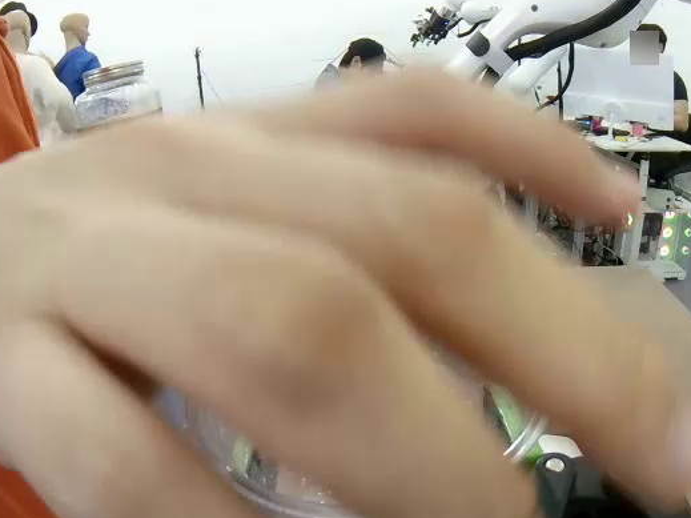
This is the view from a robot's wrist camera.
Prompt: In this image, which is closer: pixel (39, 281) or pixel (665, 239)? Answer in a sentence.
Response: Of pixel (39, 281) and pixel (665, 239), the shallower in depth is pixel (39, 281).

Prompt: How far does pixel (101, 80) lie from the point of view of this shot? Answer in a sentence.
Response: In this image, the depth of pixel (101, 80) is roughly 0.663 m.

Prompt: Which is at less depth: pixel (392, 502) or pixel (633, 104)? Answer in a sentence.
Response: Comparing how far pixel (392, 502) and pixel (633, 104) are from the camera, the nearer is pixel (392, 502).

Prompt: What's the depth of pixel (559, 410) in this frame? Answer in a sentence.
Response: In camera coordinates, pixel (559, 410) has a depth of 0.062 m.

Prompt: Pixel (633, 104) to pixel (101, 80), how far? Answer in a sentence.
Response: Taking depth into account, pixel (633, 104) and pixel (101, 80) are 2.234 m apart.

